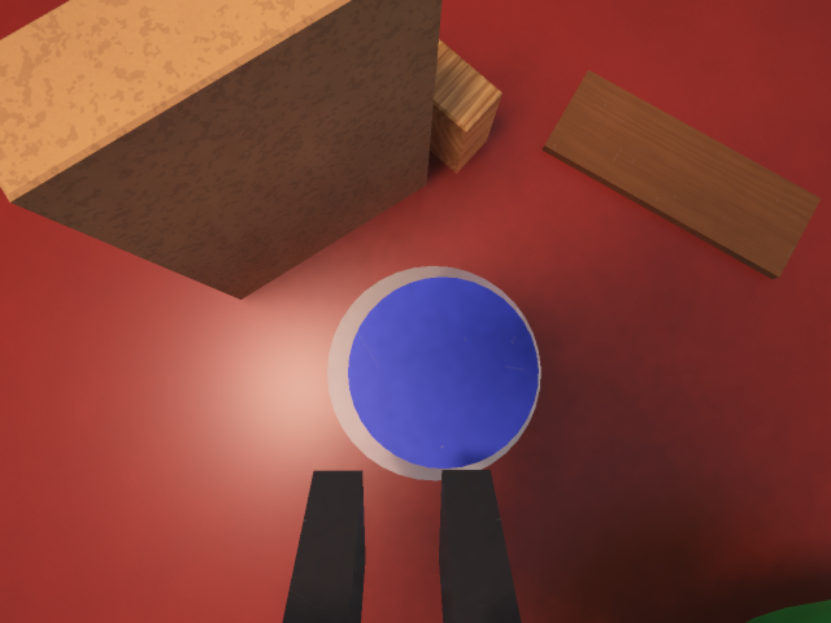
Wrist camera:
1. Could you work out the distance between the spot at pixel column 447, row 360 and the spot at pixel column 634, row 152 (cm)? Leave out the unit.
16
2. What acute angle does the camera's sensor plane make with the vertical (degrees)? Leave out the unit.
84
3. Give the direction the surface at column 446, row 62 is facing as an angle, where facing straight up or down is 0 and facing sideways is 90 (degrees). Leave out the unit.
0
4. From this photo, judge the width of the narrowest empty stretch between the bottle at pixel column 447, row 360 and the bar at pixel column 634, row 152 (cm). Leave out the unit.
7
